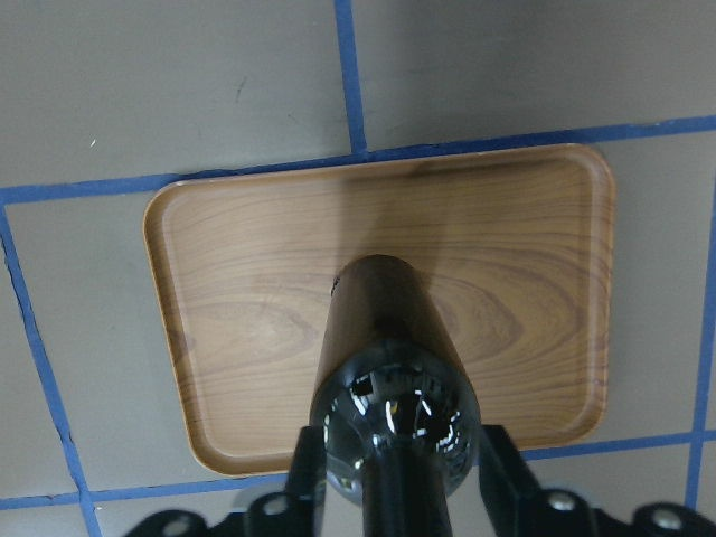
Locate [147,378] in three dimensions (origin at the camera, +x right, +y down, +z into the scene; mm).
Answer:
(-158, 80, 384)

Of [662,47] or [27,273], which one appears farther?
[27,273]

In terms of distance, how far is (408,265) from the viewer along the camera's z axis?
1.172 feet

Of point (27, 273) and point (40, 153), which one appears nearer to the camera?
point (40, 153)

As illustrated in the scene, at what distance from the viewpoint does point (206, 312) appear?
36.9 centimetres

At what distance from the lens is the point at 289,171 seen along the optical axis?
0.344 metres

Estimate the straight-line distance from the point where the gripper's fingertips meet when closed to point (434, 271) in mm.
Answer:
216

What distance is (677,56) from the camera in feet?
1.083

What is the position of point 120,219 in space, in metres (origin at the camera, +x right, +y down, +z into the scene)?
(-0.163, -0.034, 0.351)

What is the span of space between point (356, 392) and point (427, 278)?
19.3 cm

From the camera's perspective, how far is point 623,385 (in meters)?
0.396

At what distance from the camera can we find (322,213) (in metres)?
0.352

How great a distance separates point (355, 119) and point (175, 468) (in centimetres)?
29.9

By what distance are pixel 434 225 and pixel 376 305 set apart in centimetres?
12.1

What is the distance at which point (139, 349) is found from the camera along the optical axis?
14.86 inches

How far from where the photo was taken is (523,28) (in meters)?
0.323

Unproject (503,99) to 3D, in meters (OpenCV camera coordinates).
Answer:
(0.092, -0.111, 0.335)

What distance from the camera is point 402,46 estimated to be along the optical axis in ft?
1.066

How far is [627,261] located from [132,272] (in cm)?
34.8

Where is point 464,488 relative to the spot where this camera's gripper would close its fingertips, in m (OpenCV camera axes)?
(0.072, 0.119, 0.260)

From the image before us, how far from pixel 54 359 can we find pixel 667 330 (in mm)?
452

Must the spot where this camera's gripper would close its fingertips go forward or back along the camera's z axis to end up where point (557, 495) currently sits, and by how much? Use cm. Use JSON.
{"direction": "back", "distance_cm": 4.8}

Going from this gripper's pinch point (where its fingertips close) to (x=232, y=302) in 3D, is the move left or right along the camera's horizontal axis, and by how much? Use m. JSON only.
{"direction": "left", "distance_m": 0.104}

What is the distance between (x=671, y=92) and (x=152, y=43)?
0.332 metres
